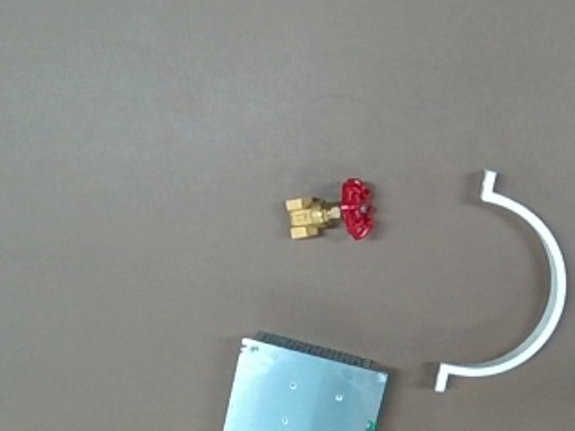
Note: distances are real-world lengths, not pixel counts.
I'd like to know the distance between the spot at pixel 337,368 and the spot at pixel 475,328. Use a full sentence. Measured in 3D, the distance from the spot at pixel 337,368 to the spot at pixel 475,328 is 5.2 inches.
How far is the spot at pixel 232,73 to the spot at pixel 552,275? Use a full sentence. The real-world distance between the spot at pixel 232,73 and the spot at pixel 552,275 is approximately 13.1 inches.
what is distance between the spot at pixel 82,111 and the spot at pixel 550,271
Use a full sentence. Going straight from the spot at pixel 82,111 to the spot at pixel 550,271 covers 17.3 inches.
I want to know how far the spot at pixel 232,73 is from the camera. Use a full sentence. The estimated depth of the spot at pixel 232,73 from the camera is 25.2 inches.
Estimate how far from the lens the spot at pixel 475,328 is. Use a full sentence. The spot at pixel 475,328 lies at roughly 24.3 inches from the camera.
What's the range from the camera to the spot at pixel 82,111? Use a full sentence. From the lens, the spot at pixel 82,111 is about 26.1 inches away.
